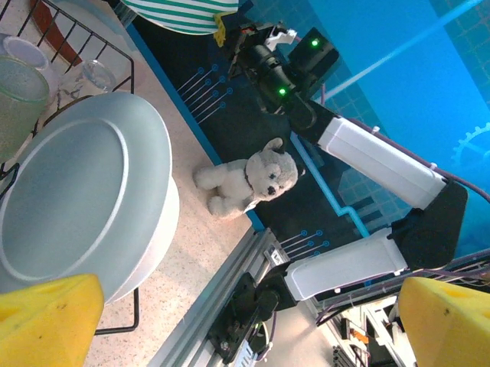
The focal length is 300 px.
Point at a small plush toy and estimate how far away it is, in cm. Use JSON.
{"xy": [246, 183], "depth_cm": 66.1}
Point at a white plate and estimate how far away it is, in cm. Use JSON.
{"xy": [90, 206], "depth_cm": 26.6}
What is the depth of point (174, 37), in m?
0.811
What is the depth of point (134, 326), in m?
0.303
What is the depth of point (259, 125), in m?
0.803
